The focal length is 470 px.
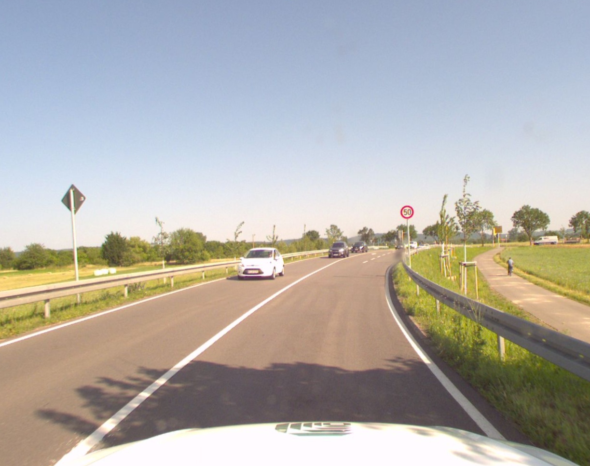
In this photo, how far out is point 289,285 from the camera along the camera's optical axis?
17681 millimetres

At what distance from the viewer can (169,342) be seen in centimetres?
736

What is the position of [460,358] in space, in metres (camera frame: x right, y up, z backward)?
(2.14, -1.59, -5.90)

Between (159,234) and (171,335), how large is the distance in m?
17.7

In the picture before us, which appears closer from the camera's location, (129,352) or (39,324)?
(129,352)

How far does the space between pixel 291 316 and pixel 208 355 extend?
360 cm

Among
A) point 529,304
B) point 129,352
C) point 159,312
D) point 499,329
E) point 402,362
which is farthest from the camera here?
point 529,304

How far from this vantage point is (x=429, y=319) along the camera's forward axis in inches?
356

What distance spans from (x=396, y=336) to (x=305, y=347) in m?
1.70

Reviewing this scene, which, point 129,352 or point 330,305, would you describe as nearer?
point 129,352

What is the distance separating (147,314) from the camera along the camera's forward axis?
10.7 meters

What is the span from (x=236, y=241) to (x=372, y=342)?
33530 millimetres

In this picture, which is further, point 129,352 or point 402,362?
point 129,352

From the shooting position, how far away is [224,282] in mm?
19653

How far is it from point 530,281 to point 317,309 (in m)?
29.1

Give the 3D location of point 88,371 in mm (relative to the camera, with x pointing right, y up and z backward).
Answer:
(-2503, -1681, -5729)

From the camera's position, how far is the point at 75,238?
1268cm

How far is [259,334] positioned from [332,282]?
37.0 feet

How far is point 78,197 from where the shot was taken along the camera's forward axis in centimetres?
1270

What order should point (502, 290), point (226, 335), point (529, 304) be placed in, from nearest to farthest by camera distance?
point (226, 335)
point (529, 304)
point (502, 290)

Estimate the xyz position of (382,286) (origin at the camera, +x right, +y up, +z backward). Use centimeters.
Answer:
(319, -193, -1675)

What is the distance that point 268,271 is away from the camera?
2165 cm

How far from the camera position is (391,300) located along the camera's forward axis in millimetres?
12517
